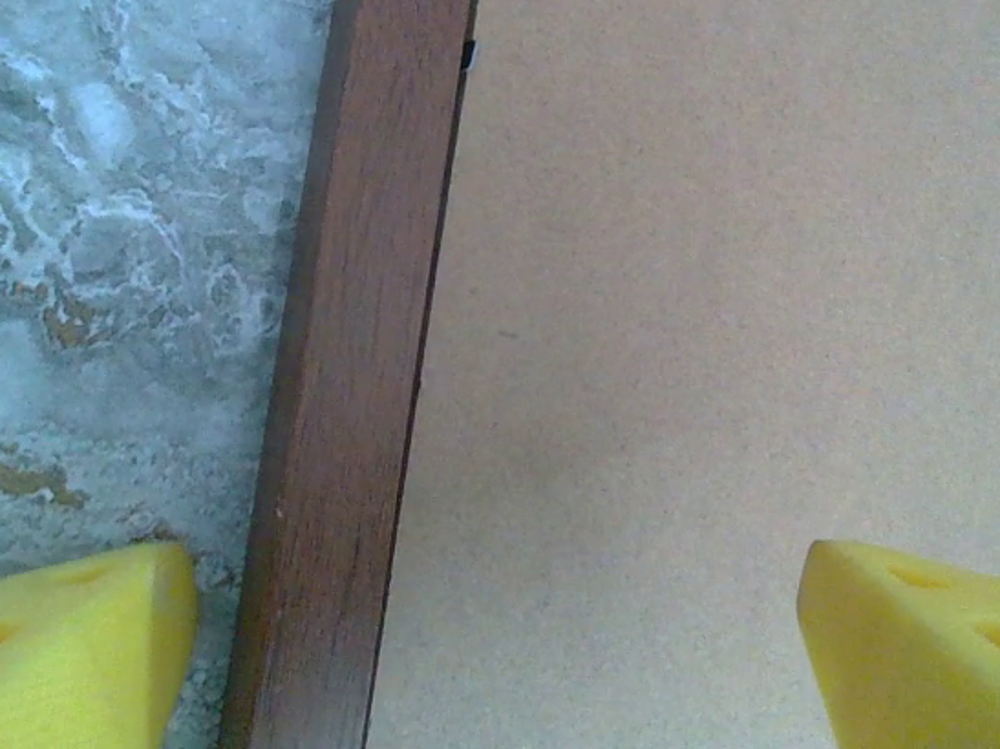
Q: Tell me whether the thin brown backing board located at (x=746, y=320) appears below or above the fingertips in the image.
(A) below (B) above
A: B
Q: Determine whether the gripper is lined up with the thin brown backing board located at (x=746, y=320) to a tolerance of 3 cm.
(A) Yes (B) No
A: B
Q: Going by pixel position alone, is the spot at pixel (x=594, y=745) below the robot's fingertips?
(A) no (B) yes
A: B
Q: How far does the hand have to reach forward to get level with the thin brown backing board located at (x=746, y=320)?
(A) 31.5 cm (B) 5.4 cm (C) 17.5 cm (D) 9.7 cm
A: B
